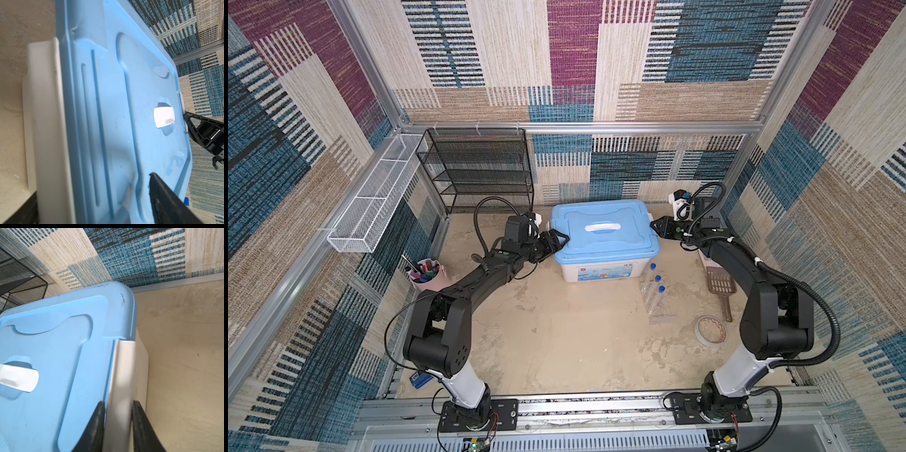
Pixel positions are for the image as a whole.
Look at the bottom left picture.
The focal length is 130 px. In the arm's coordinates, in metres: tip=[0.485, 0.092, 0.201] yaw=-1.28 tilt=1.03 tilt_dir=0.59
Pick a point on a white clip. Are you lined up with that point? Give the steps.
White clip: at (123, 373)
Going straight down, the gripper lands at: (117, 410)
Error right in the image ≈ 0.008 m
Error up in the image ≈ 0.024 m
Image right, in the arm's axes = (cos(yaw), sin(yaw)) = (cos(-1.28), sin(-1.28)) = (0.287, -0.958)
Image up, in the arm's axes = (-sin(yaw), cos(yaw)) = (0.958, 0.287)
Move = error right * image right + error up * image up = 0.008 * (0.287, -0.958) + 0.024 * (0.958, 0.287) = (0.025, -0.001) m
New position = tip + move = (0.485, 0.092) + (0.025, -0.001) = (0.510, 0.091) m
Length of the move = sqrt(0.025^2 + (-0.001)^2) = 0.025 m
Lined up (within 0.02 m)? 0.025 >= 0.02, so no
